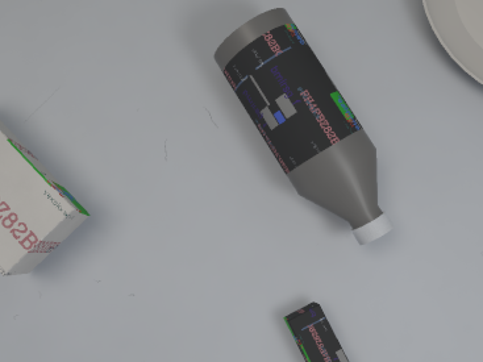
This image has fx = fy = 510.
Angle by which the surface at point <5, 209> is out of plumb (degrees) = 90
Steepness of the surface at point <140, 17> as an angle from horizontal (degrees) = 0
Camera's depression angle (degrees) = 80
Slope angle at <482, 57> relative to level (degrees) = 22
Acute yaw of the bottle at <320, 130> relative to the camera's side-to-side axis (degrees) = 59
